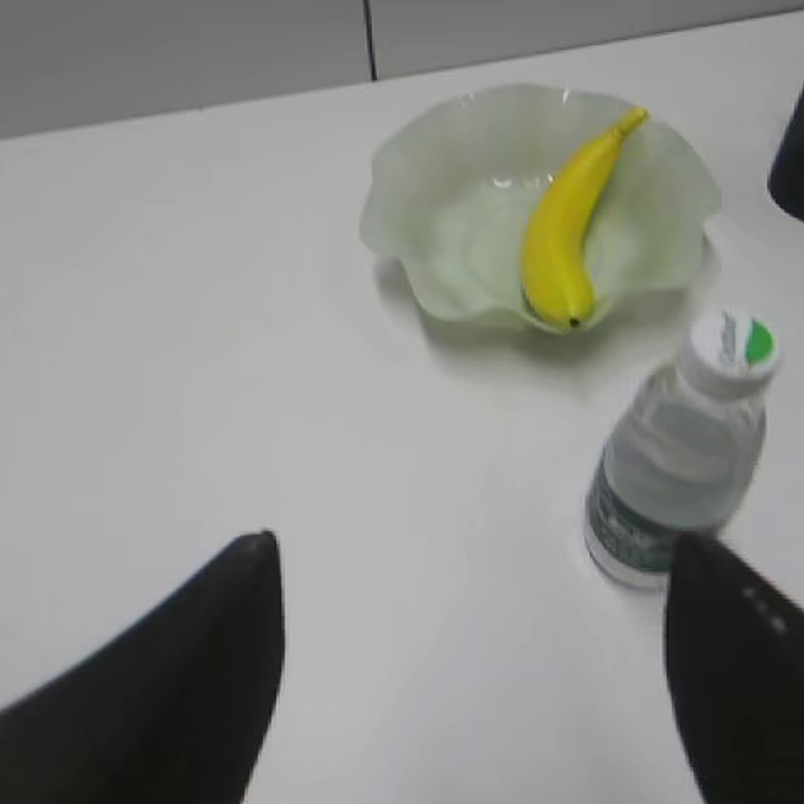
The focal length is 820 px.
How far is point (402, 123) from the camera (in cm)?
62.0
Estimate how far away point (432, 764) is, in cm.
35.3
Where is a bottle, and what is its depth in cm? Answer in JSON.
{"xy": [679, 461], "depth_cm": 30.8}
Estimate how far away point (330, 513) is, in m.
0.42
